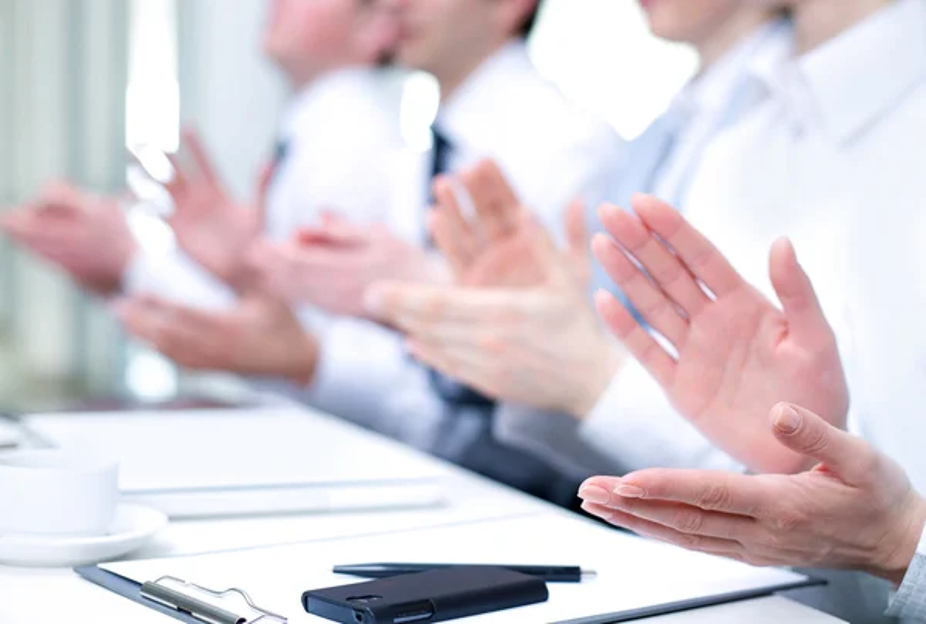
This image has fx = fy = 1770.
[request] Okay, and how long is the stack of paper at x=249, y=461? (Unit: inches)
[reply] Approximately 11.6 in.
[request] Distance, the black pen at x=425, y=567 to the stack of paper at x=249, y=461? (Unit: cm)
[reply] About 27.8 cm.
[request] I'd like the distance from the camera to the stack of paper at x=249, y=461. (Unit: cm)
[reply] I'd estimate 124.5 cm.
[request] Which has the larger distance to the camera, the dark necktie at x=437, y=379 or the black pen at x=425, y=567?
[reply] the dark necktie
